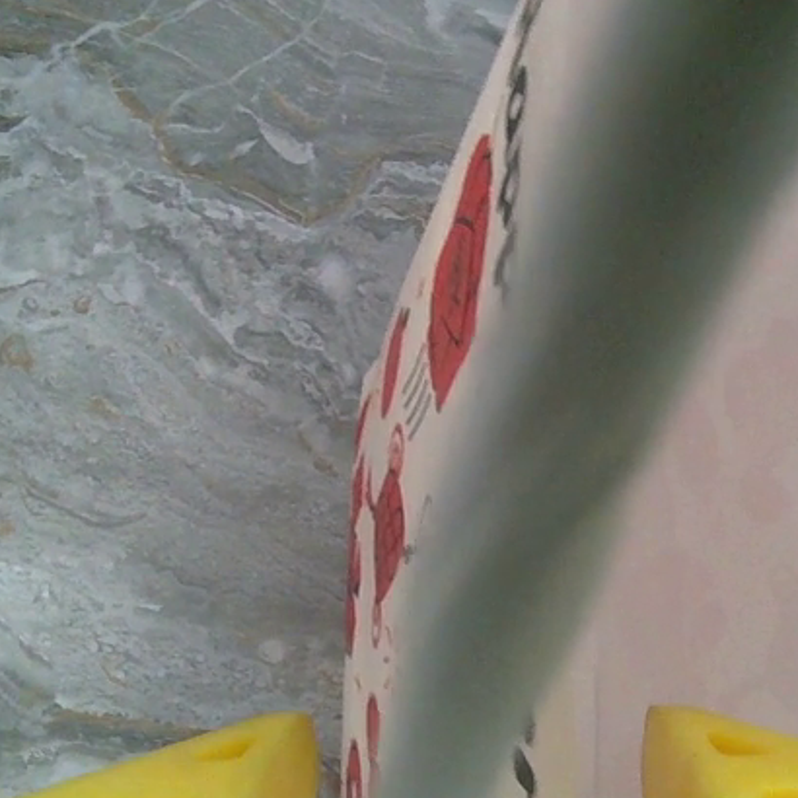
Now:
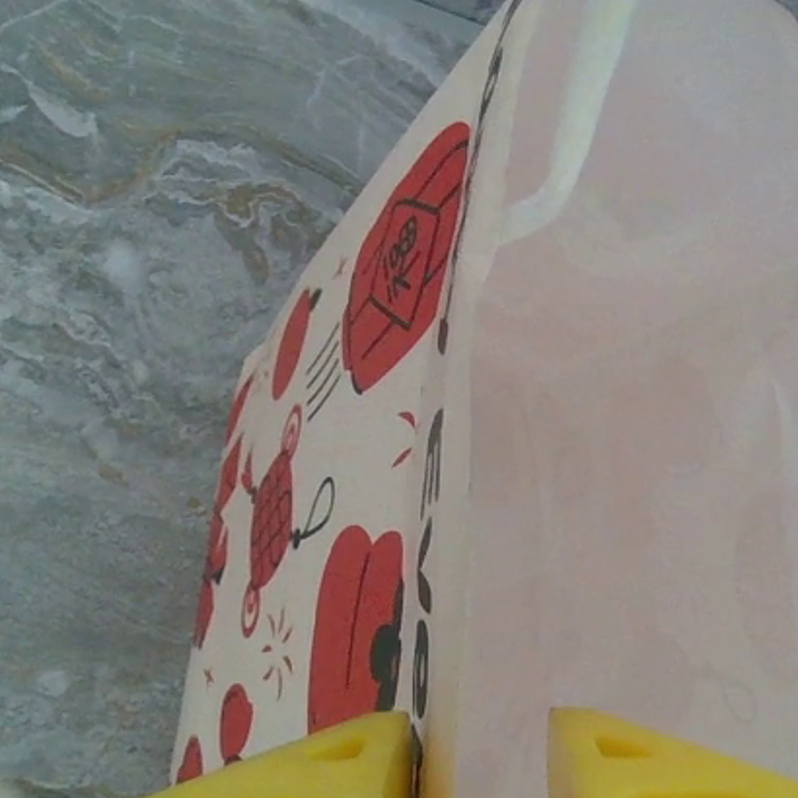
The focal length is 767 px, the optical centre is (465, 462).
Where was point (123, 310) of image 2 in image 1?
[335, 317]
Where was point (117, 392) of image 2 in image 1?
[329, 391]
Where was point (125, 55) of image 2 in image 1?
[338, 88]
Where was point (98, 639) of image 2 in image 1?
[310, 614]
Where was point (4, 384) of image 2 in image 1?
[236, 384]
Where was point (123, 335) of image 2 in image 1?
[335, 340]
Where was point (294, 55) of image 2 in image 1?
[487, 75]
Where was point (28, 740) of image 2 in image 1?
[252, 700]
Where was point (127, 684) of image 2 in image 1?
[334, 656]
